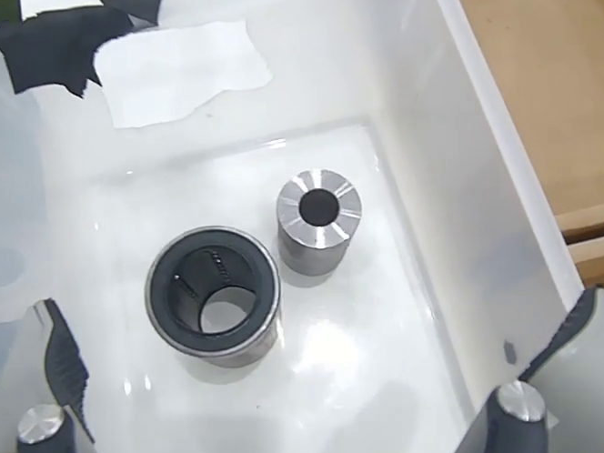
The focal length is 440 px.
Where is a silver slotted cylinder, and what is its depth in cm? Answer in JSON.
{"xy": [320, 208], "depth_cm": 19.5}
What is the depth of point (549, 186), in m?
0.250
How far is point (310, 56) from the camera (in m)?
0.204
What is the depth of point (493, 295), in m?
0.179
